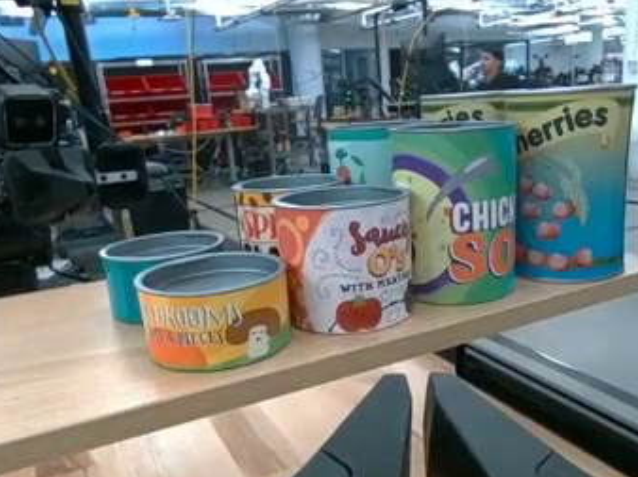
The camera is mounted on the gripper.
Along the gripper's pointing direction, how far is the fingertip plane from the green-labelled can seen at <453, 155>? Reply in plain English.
Still 0.196 metres.
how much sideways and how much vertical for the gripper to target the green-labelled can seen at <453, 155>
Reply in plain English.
Jog 0.034 metres right and 0.018 metres up.
